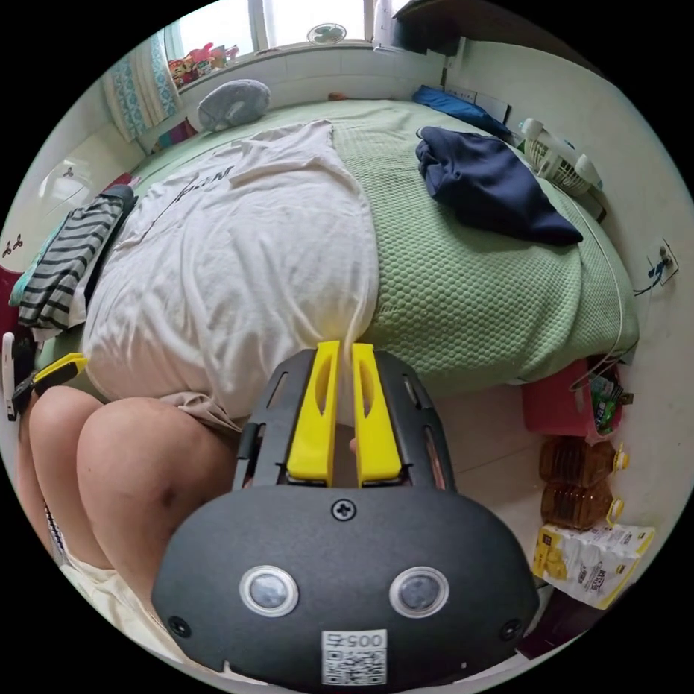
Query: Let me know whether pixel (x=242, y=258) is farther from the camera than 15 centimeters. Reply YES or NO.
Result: YES.
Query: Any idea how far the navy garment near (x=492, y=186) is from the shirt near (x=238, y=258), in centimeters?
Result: Approximately 35.2 centimeters.
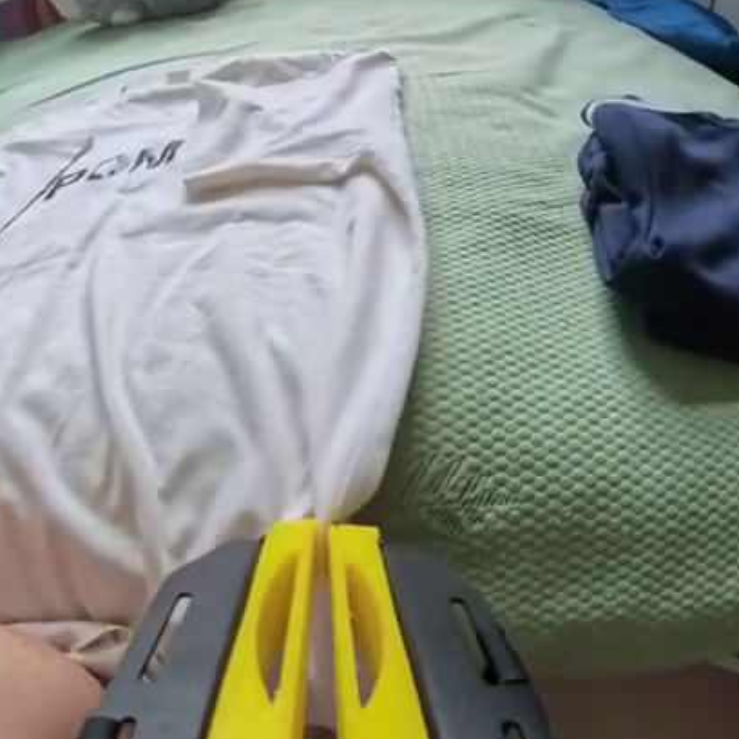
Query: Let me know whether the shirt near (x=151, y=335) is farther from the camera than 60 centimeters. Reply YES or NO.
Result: NO.
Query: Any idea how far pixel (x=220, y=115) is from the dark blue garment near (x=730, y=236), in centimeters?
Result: Approximately 53.1 centimeters.
